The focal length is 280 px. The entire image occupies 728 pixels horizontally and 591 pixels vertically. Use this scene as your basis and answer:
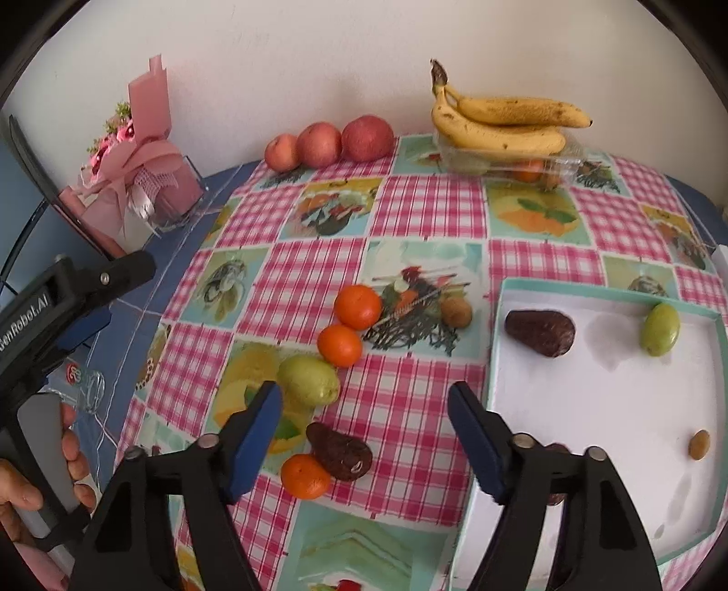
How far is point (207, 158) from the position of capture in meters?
0.531

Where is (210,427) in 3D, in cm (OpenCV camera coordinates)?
(-15.3, 11.5, 23.3)

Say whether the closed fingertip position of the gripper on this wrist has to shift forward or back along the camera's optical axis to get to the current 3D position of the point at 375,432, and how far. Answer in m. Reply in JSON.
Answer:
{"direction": "forward", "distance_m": 0.068}

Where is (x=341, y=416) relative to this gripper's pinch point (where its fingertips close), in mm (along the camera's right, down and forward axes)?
(-18, 46, 81)

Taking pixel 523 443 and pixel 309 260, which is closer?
pixel 523 443

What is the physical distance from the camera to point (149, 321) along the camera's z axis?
0.350 m

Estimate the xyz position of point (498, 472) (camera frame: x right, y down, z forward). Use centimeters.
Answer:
(3.8, 4.5, 6.2)

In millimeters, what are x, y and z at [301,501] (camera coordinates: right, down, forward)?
(-48, 149, 180)

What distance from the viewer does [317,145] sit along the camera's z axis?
0.368 meters

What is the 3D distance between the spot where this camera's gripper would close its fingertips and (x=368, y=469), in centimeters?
8.2

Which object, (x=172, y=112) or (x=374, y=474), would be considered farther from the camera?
(x=172, y=112)

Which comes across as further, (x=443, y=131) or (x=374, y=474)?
(x=443, y=131)

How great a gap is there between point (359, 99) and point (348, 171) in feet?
0.476

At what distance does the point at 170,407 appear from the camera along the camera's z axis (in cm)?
25.8

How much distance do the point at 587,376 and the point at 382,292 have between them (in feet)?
0.646

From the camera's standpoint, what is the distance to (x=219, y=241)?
15.04 inches

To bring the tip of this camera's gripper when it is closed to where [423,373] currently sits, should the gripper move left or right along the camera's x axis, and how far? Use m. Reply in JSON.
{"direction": "right", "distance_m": 0.046}

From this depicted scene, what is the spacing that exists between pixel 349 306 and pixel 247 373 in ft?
0.405

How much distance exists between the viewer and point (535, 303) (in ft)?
0.659

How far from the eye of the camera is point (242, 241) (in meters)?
0.359

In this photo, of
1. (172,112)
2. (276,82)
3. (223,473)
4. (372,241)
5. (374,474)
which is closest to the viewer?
(223,473)

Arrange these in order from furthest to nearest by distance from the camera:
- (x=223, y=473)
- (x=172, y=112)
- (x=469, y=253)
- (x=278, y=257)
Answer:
1. (x=172, y=112)
2. (x=278, y=257)
3. (x=469, y=253)
4. (x=223, y=473)

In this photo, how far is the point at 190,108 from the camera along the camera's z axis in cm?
40.5

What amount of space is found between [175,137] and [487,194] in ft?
2.315

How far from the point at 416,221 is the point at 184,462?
285 mm

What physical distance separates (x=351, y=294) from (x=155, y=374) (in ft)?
0.948

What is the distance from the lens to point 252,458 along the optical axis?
0.248 feet
